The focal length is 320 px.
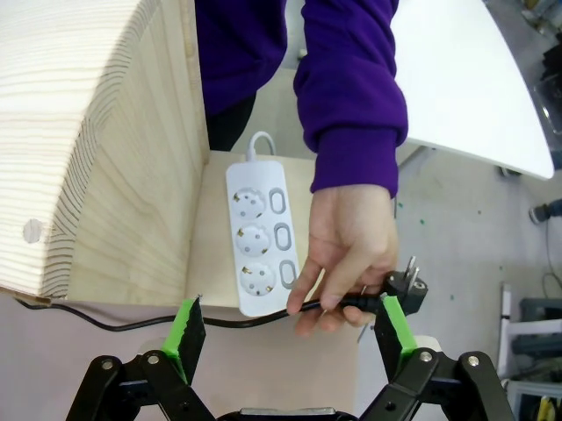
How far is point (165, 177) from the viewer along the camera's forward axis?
0.722ft

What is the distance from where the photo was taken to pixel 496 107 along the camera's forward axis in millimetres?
622

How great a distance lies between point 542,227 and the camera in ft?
5.35

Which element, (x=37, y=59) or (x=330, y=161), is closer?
(x=37, y=59)

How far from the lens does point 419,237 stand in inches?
57.56

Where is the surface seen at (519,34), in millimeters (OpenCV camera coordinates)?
(2675, -2059, 2409)

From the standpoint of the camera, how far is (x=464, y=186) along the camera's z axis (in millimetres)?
1603

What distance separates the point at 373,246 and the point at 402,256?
4.235ft

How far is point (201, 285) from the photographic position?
1.174ft

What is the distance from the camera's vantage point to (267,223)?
1.153 feet

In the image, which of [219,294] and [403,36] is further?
[403,36]

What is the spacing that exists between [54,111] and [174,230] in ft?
0.61

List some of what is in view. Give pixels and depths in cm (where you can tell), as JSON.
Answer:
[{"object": "black two-pin plug", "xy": [407, 288]}, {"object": "white three-socket power strip", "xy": [257, 250], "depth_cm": 34.0}]

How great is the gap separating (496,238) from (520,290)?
0.36 m

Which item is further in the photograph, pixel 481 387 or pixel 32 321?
pixel 32 321

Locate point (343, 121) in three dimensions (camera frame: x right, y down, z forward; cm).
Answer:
(5.3, -8.2, 26.1)

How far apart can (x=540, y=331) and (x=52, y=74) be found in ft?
5.75

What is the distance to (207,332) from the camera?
1.288ft
